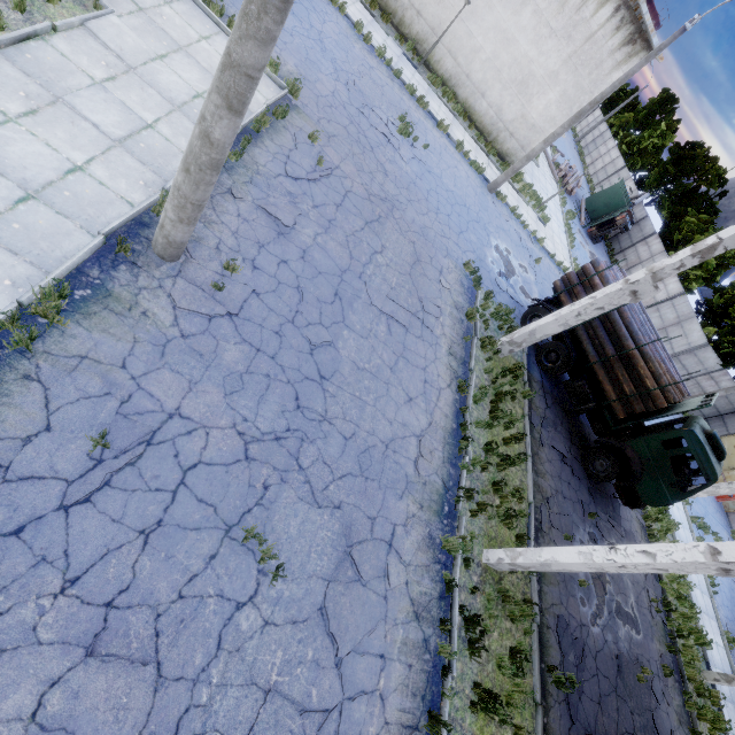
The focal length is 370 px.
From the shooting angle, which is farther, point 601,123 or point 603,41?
point 601,123

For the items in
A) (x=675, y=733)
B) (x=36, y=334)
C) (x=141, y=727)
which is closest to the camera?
(x=141, y=727)

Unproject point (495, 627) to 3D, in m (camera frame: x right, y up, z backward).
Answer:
(2.87, -5.83, -8.23)

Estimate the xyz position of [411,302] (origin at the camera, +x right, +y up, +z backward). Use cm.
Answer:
(132, 194, -1097)

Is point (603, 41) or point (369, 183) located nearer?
point (369, 183)

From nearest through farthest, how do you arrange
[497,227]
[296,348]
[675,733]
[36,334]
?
[36,334] < [296,348] < [675,733] < [497,227]

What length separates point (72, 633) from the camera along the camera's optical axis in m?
4.17

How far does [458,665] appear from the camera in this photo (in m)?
7.26

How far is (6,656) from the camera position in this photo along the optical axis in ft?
12.5

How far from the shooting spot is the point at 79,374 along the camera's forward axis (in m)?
5.03

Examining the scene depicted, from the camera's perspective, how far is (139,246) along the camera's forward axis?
635 cm

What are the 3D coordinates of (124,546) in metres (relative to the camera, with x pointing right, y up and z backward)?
(-3.13, -2.30, -4.74)

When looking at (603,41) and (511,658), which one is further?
(603,41)

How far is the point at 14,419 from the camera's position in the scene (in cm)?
453

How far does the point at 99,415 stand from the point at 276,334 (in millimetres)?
3297

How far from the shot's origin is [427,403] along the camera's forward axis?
9.67 m

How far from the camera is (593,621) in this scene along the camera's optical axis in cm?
1072

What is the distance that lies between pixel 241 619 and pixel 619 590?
13.1 metres

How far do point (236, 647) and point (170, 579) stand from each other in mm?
1330

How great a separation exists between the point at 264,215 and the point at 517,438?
31.4 feet

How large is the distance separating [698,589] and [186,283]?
24.4m

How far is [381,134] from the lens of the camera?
13.9 m

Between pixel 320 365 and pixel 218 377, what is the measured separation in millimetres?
2201
